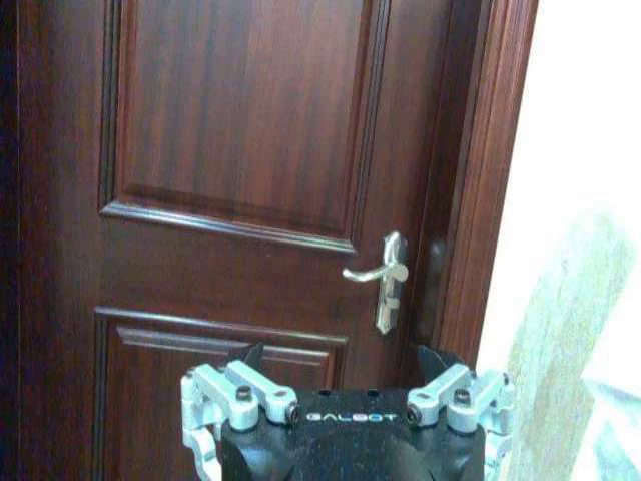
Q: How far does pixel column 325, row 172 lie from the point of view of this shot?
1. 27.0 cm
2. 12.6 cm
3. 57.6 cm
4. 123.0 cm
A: 3
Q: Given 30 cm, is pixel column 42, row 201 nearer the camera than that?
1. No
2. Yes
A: 1
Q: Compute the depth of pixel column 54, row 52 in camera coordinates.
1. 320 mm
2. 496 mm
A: 2
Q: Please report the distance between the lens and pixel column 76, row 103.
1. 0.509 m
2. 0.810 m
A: 1
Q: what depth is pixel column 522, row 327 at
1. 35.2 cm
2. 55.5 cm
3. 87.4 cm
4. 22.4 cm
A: 2
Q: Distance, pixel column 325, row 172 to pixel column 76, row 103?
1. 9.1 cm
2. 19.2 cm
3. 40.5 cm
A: 3
